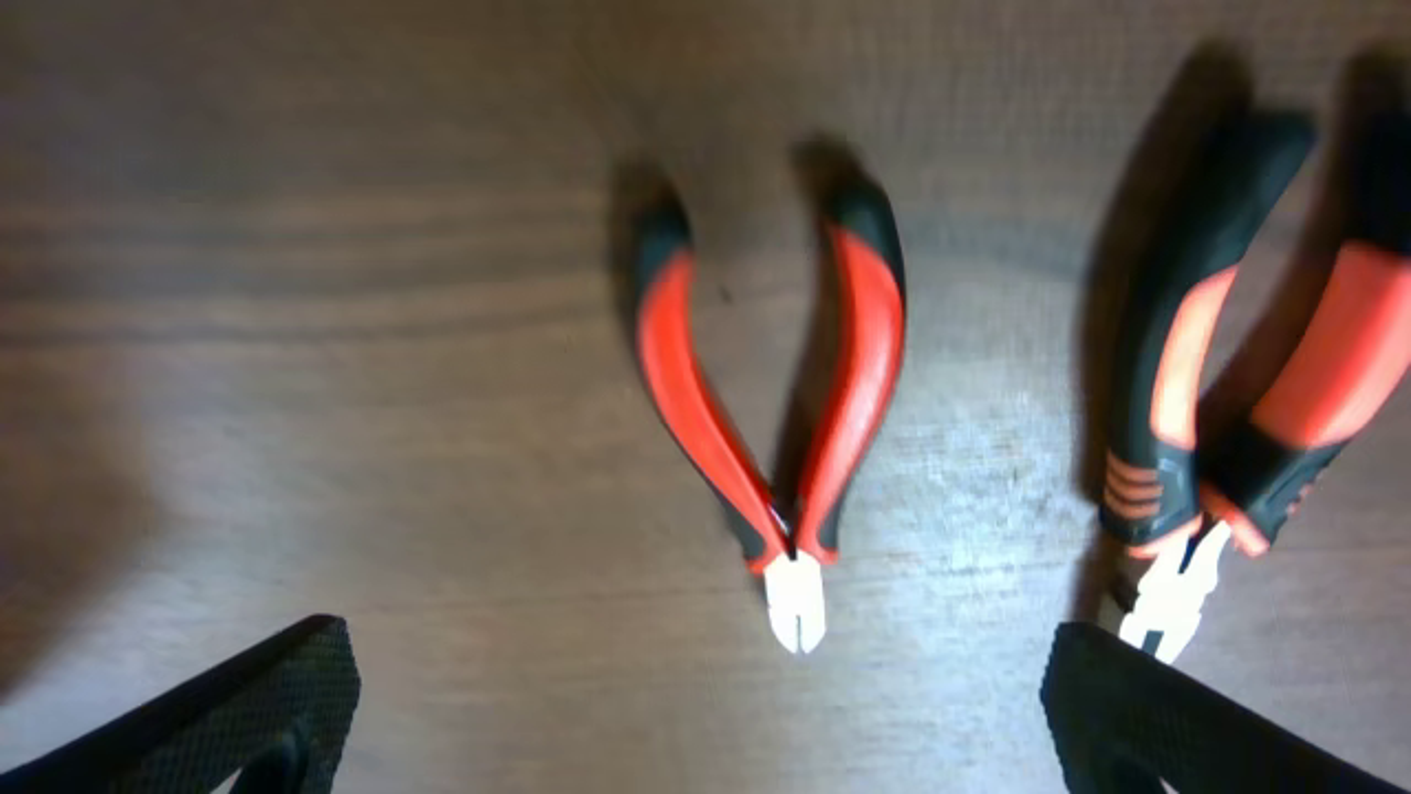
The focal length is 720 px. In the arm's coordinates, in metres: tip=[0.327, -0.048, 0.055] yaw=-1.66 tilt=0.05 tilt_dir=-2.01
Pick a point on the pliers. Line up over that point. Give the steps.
Pliers: pixel (781, 521)
Where the gripper would land: (687, 453)
Gap right in the picture ≈ 0.021 m
Gap up in the picture ≈ -0.020 m
Picture right, in the arm's axes = (cos(yaw), sin(yaw)) = (cos(-1.66), sin(-1.66)) = (-0.089, -0.996)
Picture up, in the arm's axes = (-sin(yaw), cos(yaw)) = (0.996, -0.089)
Move = gap right * picture right + gap up * picture up = 0.021 * (-0.089, -0.996) + (-0.020) * (0.996, -0.089) = (-0.022, -0.019) m
Target = tip + move = (0.327, -0.048) + (-0.022, -0.019) = (0.305, -0.067) m
Length of the move = sqrt((-0.022)^2 + (-0.019)^2) = 0.029 m
Already lined up (within 0.02 m)? 0.029 >= 0.02, so no
